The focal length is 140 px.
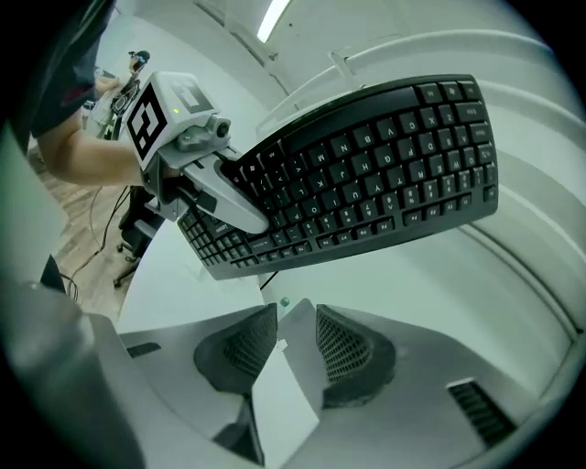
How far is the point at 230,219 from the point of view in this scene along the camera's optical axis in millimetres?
140

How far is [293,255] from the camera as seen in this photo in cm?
15.9

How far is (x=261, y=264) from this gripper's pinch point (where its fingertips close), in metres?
0.087

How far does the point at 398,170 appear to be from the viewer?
10.7 centimetres

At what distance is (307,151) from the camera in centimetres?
12.0

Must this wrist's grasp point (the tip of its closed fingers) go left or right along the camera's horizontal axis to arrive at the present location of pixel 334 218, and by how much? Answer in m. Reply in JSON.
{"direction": "right", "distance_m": 0.048}

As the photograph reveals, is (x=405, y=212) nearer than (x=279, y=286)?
Yes

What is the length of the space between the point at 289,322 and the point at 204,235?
48.5 cm

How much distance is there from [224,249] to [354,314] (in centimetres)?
18.2

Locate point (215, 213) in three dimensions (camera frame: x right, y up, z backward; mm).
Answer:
(-84, 22, -137)

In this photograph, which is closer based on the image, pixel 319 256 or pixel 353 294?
pixel 319 256

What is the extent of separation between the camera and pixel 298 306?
1.678ft

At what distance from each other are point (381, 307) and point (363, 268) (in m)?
0.220

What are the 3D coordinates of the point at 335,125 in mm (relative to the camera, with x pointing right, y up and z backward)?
(38, 101, -106)

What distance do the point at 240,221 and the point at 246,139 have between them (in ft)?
8.235

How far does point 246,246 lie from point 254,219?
0.047m

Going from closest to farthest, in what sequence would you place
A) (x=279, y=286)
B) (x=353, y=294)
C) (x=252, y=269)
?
(x=252, y=269)
(x=353, y=294)
(x=279, y=286)

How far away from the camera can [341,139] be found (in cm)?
11.0

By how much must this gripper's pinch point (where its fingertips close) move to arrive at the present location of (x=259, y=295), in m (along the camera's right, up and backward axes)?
(-0.170, -0.259, -0.561)

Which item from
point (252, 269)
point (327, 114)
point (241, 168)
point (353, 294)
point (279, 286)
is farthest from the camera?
point (279, 286)

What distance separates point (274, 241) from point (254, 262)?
0.153 feet

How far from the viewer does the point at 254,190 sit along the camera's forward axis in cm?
14.4

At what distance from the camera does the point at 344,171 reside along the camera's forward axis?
4.68 inches

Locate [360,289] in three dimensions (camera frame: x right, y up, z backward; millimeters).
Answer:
(343, -286, -649)

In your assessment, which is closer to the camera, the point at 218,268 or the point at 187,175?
the point at 187,175

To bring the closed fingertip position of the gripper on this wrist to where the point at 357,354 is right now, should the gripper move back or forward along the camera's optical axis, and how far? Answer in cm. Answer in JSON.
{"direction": "back", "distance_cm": 6.5}

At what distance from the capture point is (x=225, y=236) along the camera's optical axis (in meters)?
0.171
